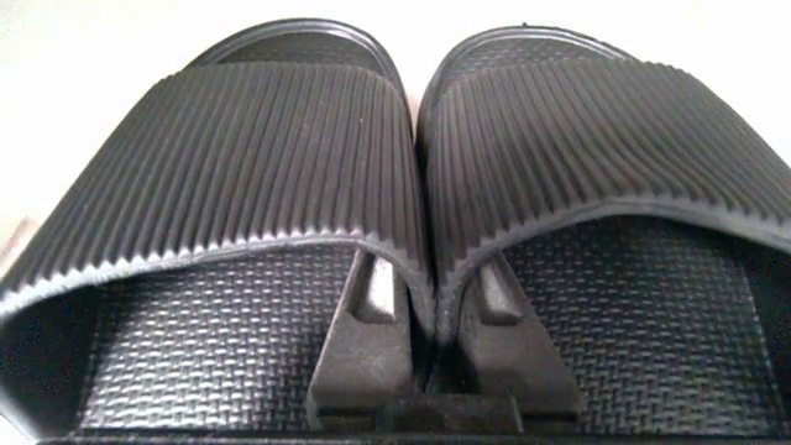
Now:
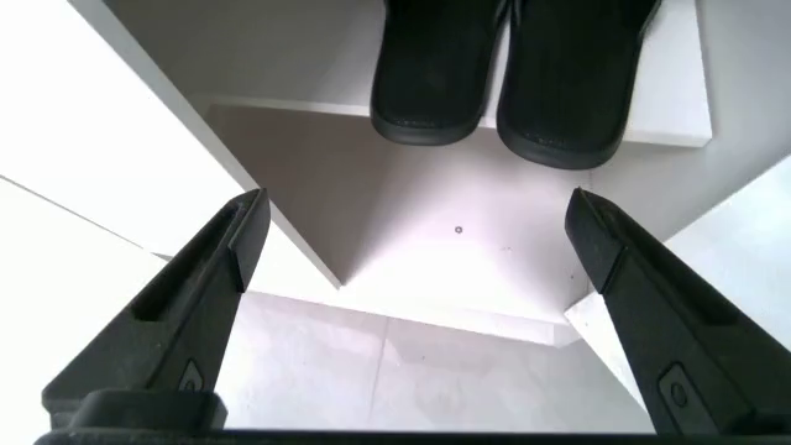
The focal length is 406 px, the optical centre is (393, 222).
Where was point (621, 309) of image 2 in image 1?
on the gripper
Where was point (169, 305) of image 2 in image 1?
on the gripper
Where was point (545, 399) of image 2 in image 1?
out of view
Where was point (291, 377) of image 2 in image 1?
out of view
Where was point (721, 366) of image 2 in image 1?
on the gripper
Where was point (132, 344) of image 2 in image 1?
on the gripper
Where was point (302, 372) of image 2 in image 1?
out of view
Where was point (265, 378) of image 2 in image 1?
out of view
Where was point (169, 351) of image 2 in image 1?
on the gripper
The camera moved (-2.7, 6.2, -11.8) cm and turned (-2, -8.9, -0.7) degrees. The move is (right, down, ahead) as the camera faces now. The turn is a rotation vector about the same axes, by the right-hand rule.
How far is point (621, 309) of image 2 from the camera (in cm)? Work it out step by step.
Same point in image 1: it moves with the camera, so can't triangulate
Depth by eye: about 10.0 cm
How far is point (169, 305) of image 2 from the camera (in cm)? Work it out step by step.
Same point in image 1: it moves with the camera, so can't triangulate
Depth by eye: about 8.1 cm
